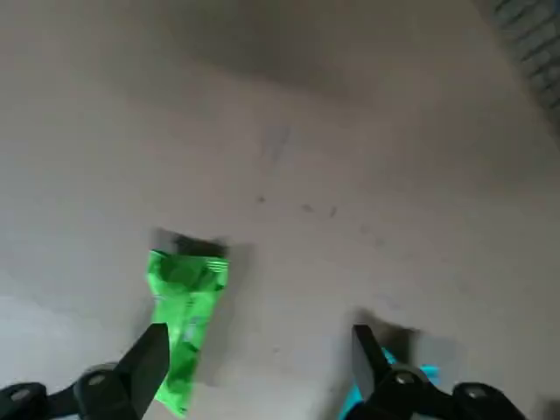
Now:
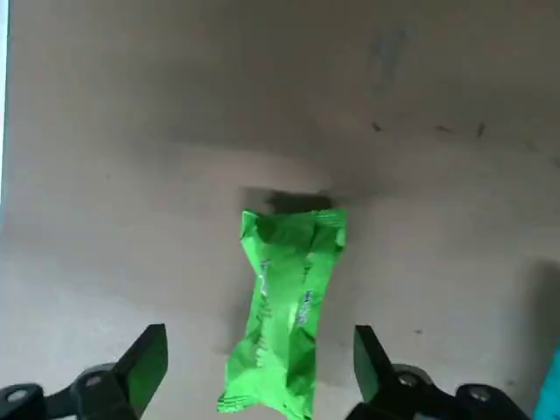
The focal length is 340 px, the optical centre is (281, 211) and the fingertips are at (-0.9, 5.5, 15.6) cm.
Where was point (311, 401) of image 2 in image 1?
[190, 396]
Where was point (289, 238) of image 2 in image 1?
[181, 278]
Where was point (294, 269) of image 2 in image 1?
[179, 303]
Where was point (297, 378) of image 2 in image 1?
[176, 380]
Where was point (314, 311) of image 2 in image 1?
[200, 329]
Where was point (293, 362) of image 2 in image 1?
[175, 368]
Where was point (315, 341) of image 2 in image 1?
[198, 352]
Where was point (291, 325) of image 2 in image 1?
[175, 342]
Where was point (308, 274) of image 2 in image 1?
[191, 306]
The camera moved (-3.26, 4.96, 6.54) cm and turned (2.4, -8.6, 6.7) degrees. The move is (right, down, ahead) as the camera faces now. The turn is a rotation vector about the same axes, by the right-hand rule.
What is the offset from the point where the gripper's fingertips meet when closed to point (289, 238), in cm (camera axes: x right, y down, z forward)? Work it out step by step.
Same point in image 1: (181, 278)
Lens distortion: small
With the camera's turn undone = (181, 278) rotated by (-2.4, 8.6, -6.7) degrees = (243, 299)
Parallax in y = 299 - 238 = 61 px
Pixels from centre = 299 - 211 = 88 px
Depth = (focal length × move down - pixels from centre × move ahead) / parallax = (340 × 4.96 - 88 × 6.54) / 61 = (1686.4 - 575.52) / 61 = 1110.88 / 61 = 18.2 cm
Right of the camera = (x - centre x) × depth / focal length = (289 - 281) × 18.2 / 340 = 0.4 cm
Down from the camera = (y - centre y) × depth / focal length = (238 - 211) × 18.2 / 340 = 1.4 cm
From the fingertips = (right, down, depth) - fingertips = (0.4, 1.4, 18.2) - (-0.9, 5.5, 15.6) = (1.3, -4.1, 2.6) cm
Between the fingers? no
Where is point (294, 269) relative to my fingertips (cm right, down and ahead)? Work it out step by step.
Same point in image 1: (179, 303)
Lens distortion: small
With the camera's turn undone = (179, 303) rotated by (-2.4, 8.6, -6.7) degrees = (243, 324)
Parallax in y = 324 - 269 = 55 px
Pixels from centre = 324 - 211 = 113 px
Depth = (focal length × move down - pixels from centre × move ahead) / parallax = (340 × 4.96 - 113 × 6.54) / 55 = (1686.4 - 739.02) / 55 = 947.38 / 55 = 17.2 cm
Right of the camera = (x - centre x) × depth / focal length = (294 - 281) × 17.2 / 340 = 0.7 cm
Down from the camera = (y - centre y) × depth / focal length = (269 - 211) × 17.2 / 340 = 2.9 cm
From the fingertips = (right, down, depth) - fingertips = (0.7, 2.9, 17.2) - (-0.9, 5.5, 15.6) = (1.6, -2.6, 1.6) cm
Between the fingers? no
